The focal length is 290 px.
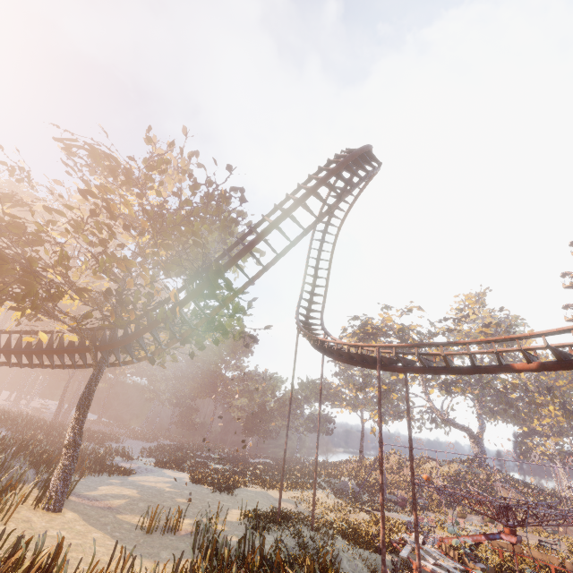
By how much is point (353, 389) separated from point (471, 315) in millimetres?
30952

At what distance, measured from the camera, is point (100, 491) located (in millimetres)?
18047

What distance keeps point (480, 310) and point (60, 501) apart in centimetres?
7093

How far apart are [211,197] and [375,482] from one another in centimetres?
4765

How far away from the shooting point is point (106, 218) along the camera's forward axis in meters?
20.4

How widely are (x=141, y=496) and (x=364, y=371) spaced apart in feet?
227

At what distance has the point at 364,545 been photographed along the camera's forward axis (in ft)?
50.3

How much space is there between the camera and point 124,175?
14.4m

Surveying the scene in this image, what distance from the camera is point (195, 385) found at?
221 feet

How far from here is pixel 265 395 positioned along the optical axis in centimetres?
7850

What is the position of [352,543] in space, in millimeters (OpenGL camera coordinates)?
(3612, -14080, -15727)

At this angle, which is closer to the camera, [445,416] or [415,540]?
[415,540]

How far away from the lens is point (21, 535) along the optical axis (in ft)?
22.7

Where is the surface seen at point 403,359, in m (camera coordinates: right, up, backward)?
(5.29, -3.30, -12.98)

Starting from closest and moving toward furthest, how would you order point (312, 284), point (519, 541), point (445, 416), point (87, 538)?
1. point (87, 538)
2. point (519, 541)
3. point (312, 284)
4. point (445, 416)

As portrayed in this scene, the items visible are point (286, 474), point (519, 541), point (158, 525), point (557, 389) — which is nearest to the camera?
point (158, 525)

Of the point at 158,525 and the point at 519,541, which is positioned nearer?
the point at 158,525

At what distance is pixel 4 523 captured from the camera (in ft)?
32.6

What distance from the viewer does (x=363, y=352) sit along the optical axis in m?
73.0

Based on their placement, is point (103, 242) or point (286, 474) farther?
point (286, 474)

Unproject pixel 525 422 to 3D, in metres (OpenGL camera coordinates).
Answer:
(47.89, -27.22, -57.50)

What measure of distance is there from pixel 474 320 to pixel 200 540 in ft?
211

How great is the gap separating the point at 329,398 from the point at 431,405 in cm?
2700
